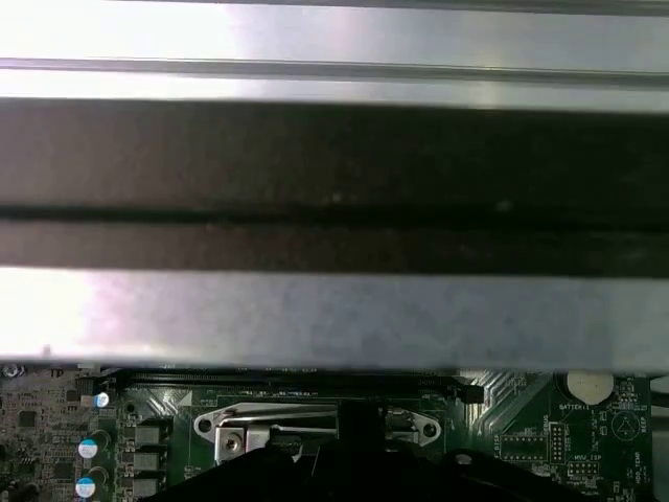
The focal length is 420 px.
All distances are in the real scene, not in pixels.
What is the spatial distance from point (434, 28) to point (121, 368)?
8.52 inches

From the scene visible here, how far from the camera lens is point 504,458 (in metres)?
0.175

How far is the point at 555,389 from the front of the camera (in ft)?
0.582

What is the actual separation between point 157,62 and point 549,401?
24.2 centimetres

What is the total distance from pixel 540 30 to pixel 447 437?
0.204 m

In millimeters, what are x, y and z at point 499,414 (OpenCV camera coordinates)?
(71, 68, 176)

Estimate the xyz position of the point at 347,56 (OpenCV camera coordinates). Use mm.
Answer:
(7, -100, 206)

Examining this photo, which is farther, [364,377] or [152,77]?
[152,77]

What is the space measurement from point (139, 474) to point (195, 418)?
0.104 feet

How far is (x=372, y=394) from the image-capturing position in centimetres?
17.5

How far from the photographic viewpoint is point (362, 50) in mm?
206

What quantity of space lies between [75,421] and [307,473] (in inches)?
4.99

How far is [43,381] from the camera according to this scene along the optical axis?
0.175 metres

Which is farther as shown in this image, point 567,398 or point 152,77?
point 152,77

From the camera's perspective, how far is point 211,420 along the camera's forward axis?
0.568ft

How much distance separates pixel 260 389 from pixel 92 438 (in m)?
0.071

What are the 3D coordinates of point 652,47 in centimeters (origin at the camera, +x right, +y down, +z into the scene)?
(16.2, -10.6, 20.8)

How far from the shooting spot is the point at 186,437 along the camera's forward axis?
0.570ft

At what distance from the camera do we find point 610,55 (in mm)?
208

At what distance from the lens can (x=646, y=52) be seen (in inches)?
8.16
